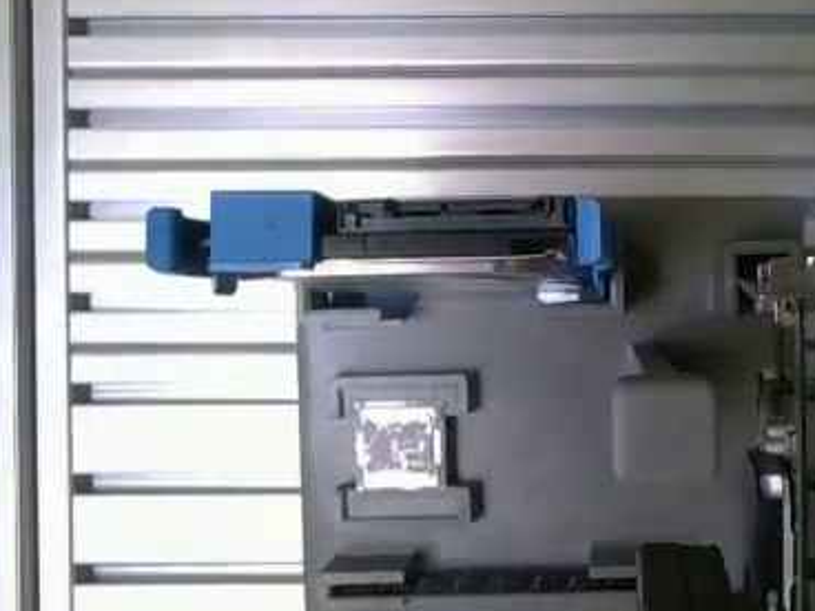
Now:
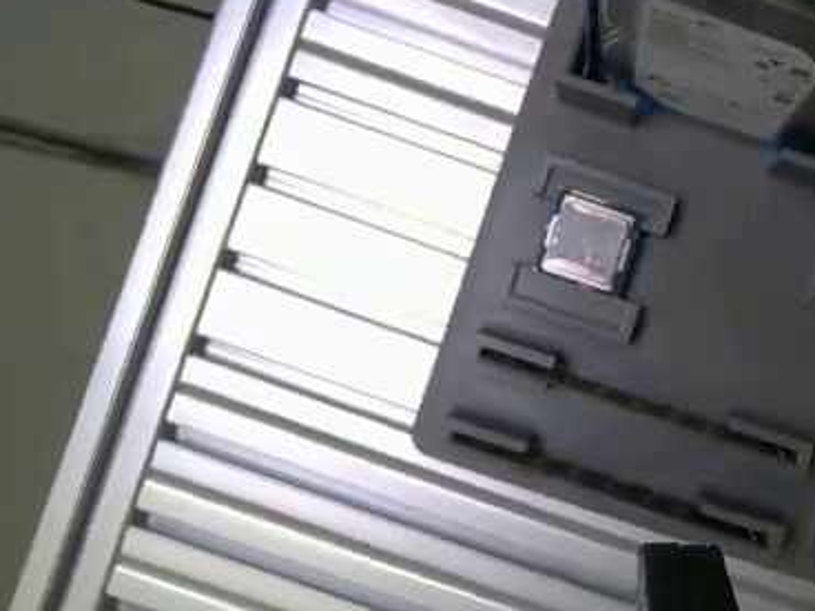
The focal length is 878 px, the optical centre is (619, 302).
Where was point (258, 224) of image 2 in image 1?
[96, 531]
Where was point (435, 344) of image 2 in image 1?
[300, 583]
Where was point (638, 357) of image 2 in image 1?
[488, 529]
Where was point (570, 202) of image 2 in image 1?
[368, 416]
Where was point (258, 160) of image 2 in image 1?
[74, 472]
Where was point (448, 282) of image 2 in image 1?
[292, 519]
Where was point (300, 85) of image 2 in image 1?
[90, 386]
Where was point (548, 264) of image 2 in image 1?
[369, 481]
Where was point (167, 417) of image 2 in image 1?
out of view
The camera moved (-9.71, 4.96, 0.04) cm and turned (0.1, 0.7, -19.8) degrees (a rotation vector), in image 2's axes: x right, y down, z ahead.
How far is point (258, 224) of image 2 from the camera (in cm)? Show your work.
Match in image 1: (96, 531)
Lens distortion: small
Without the rotation = (96, 531) rotated by (-0.1, -0.7, 19.8) degrees = (34, 340)
Disparity in x = 34 - 258 = -224 px
Pixels from centre = 34 - 619 = -585 px
Depth = (focal length * move right - pixels from centre * move ahead) / disparity = (878 * (-9.71) - (-585) * 0.04) / (-224) = (-8525.38 - (-23.4)) / (-224) = -8501.98 / (-224) = 38.0 cm
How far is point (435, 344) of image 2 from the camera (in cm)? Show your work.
Match in image 1: (300, 583)
Lens distortion: small
Without the rotation = (300, 583) rotated by (-0.1, -0.7, 19.8) degrees = (211, 459)
Disparity in x = 211 - 435 = -224 px
Pixels from centre = 211 - 619 = -408 px
Depth = (focal length * move right - pixels from centre * move ahead) / disparity = (878 * (-9.71) - (-408) * 0.04) / (-224) = (-8525.38 - (-16.32)) / (-224) = -8509.06 / (-224) = 38.0 cm
